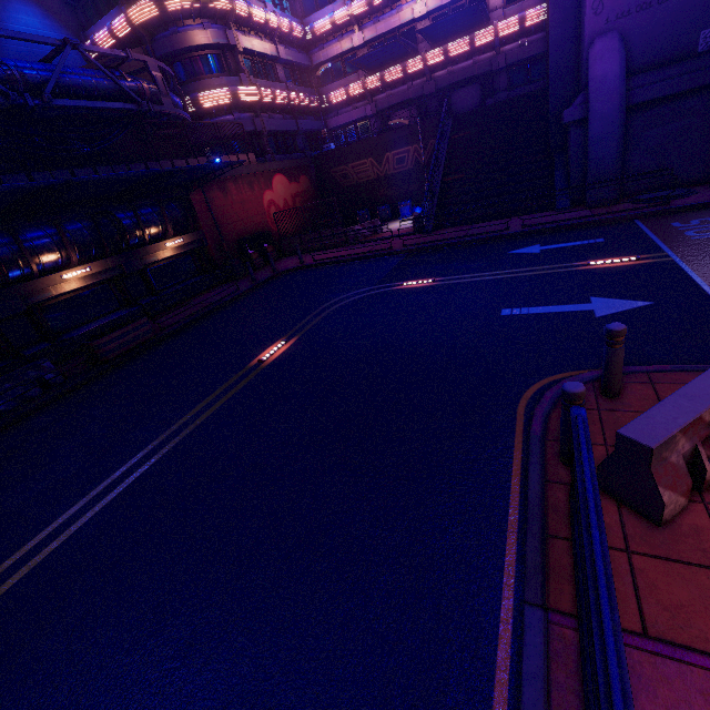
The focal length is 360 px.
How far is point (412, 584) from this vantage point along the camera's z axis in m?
3.61

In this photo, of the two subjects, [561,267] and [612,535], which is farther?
[561,267]

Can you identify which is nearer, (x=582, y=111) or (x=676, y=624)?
(x=676, y=624)

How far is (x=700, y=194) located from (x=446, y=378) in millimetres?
14182

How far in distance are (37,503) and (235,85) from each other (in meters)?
25.3

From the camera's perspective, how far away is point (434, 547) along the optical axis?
3895 mm

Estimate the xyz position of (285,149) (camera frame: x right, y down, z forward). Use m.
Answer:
(-5.44, -16.15, 27.86)

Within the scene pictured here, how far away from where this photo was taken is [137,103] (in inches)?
613

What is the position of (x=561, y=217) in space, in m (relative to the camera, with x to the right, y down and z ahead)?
(8.79, -5.82, 15.08)

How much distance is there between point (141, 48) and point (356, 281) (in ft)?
68.5

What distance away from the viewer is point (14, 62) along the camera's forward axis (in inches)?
501

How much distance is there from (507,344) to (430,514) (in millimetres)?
4354

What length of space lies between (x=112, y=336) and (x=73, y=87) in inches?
386

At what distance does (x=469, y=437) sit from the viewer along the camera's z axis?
5.24 meters

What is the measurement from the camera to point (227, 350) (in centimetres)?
1115

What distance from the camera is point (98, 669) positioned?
3.62 m

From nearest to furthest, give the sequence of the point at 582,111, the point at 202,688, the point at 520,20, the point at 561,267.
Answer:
the point at 202,688 → the point at 561,267 → the point at 582,111 → the point at 520,20

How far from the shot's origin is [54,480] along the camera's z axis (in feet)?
22.7

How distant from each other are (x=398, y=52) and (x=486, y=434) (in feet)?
104

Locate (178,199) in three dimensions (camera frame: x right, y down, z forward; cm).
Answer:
(-977, -860, 1959)

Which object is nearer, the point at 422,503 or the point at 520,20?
the point at 422,503

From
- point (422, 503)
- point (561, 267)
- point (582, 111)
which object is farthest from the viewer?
point (582, 111)

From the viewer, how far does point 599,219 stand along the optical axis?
531 inches
